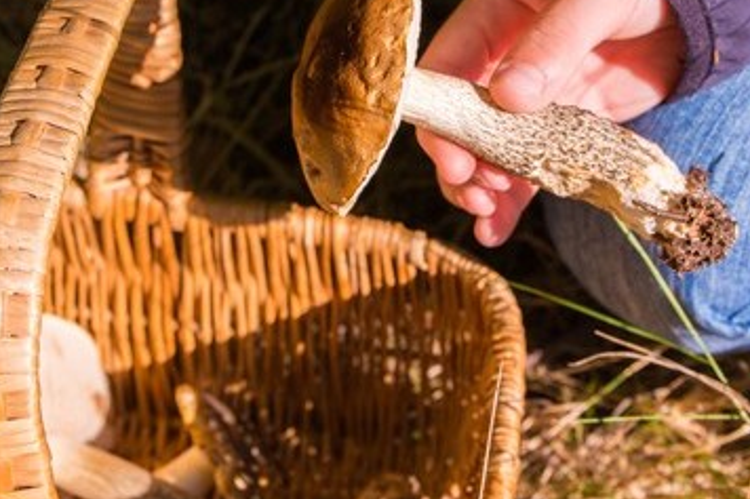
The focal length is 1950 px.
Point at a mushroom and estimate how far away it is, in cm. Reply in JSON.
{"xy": [460, 110], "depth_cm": 72.9}
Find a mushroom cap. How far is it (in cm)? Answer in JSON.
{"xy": [354, 76], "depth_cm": 69.1}
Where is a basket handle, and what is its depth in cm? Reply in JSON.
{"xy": [11, 257], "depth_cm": 64.9}
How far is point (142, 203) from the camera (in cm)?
87.0
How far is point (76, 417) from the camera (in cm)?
87.0
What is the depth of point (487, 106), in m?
0.733
